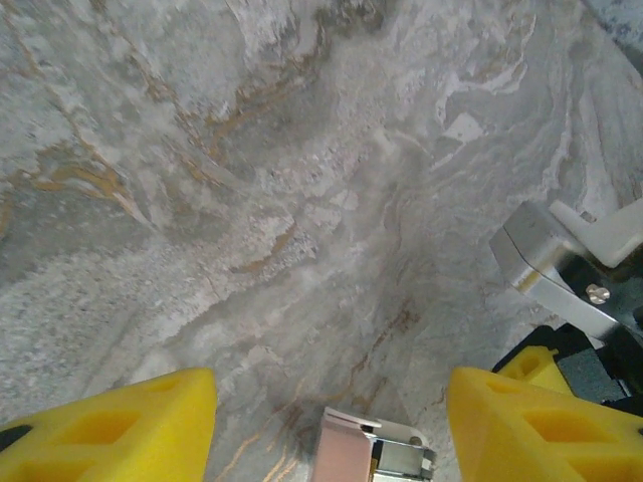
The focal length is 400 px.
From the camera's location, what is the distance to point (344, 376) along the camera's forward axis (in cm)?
19.2

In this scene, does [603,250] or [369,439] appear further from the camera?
[369,439]

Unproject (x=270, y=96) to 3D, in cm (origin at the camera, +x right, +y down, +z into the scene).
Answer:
(-2.8, -7.4, 20.1)

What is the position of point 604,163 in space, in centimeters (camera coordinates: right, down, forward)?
(23.9, -6.8, 33.6)

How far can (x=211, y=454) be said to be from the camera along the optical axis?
15.9 cm

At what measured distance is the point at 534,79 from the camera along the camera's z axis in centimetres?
31.0

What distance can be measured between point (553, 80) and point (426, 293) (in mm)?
231

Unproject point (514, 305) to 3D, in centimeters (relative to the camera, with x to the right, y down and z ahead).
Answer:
(12.2, 4.2, 25.4)

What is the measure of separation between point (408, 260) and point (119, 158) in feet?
0.50

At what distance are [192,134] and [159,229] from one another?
1.84 inches

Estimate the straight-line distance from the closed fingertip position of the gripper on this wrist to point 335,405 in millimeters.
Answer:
104

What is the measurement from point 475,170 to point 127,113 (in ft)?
0.68

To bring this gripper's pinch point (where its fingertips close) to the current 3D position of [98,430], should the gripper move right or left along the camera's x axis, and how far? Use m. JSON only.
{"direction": "left", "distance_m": 0.043}

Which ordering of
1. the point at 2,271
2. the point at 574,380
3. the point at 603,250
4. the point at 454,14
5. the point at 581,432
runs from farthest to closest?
1. the point at 454,14
2. the point at 574,380
3. the point at 2,271
4. the point at 603,250
5. the point at 581,432

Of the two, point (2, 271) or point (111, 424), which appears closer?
point (111, 424)

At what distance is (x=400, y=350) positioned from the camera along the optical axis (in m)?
0.21

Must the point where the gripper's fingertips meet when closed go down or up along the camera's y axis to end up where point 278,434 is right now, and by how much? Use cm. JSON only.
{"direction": "down", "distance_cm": 5.0}

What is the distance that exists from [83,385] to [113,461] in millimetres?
109

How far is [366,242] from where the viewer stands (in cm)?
21.1

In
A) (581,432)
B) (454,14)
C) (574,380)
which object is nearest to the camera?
(581,432)

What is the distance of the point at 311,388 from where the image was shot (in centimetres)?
18.3

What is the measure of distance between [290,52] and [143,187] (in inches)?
4.24

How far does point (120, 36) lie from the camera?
0.17 metres

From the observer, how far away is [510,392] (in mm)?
76

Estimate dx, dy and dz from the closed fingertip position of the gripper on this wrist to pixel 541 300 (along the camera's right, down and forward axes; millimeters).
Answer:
(69, -16, 34)

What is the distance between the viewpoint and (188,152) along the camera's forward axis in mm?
177
